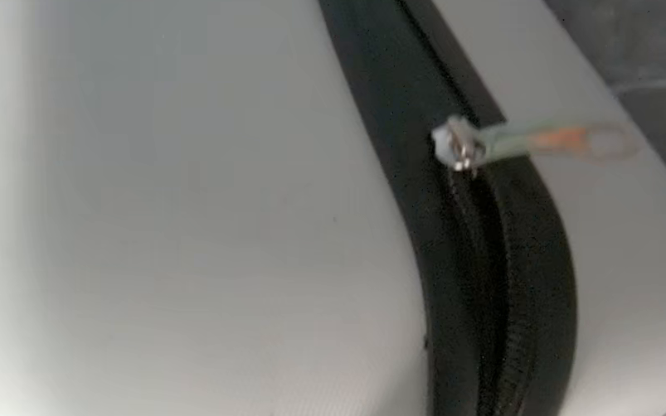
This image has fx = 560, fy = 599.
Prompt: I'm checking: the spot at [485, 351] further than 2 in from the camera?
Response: Yes

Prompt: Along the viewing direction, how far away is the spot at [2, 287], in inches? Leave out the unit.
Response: 4.2

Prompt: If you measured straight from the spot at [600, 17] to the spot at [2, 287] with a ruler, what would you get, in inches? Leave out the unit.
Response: 9.1

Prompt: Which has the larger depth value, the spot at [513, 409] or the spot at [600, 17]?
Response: spot at [600, 17]

